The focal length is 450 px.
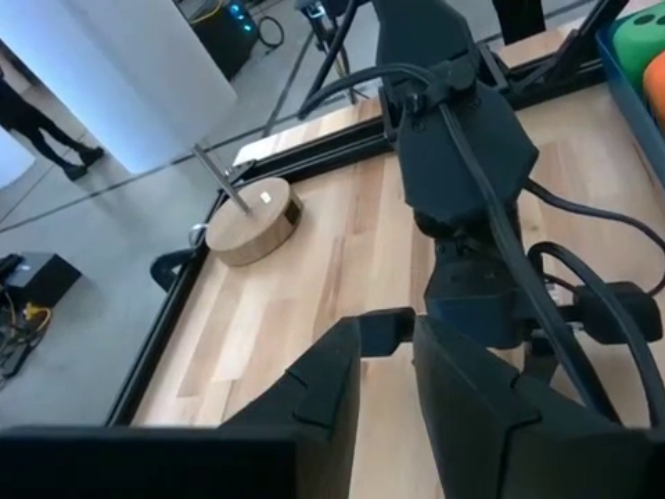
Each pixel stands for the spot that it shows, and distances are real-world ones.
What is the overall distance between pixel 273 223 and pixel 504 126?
1.329 feet

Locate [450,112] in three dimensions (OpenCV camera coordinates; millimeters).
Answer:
(57, -65, 214)

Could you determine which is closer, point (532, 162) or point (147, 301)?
point (532, 162)

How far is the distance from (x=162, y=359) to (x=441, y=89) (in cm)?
46.9

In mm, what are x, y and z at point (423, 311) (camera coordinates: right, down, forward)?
(83, 57, 409)

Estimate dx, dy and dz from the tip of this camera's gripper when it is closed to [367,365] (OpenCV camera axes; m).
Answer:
(0.018, 0.083, 0.289)

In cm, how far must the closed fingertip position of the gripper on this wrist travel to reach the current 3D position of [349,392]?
3.8

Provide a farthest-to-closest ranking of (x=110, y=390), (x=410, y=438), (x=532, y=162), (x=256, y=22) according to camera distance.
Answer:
(x=256, y=22)
(x=110, y=390)
(x=410, y=438)
(x=532, y=162)

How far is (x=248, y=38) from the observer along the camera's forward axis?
483.5 cm

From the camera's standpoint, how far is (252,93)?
13.518 ft

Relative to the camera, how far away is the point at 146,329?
7.774 feet

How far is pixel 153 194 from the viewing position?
3602 mm

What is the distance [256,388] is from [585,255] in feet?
1.061

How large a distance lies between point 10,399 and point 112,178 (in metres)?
2.404

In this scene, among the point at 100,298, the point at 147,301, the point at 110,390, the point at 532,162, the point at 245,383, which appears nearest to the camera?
the point at 532,162

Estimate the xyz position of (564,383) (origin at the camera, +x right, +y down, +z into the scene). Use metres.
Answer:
(0.161, 0.093, 0.304)

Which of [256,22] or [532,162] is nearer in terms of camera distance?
[532,162]

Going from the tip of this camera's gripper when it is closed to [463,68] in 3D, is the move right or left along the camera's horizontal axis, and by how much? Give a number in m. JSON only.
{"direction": "right", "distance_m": 0.049}

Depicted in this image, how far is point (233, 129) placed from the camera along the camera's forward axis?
3.747 m

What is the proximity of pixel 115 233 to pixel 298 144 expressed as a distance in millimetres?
3106

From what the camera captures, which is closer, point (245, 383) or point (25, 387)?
point (245, 383)

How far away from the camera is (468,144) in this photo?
0.685ft

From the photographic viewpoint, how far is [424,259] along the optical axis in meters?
0.452

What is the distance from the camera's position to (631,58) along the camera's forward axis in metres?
0.402

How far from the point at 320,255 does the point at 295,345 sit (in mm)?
122

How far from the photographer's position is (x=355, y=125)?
2.244ft

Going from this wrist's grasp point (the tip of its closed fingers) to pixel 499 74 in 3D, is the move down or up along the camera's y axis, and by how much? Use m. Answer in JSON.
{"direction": "up", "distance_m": 0.127}
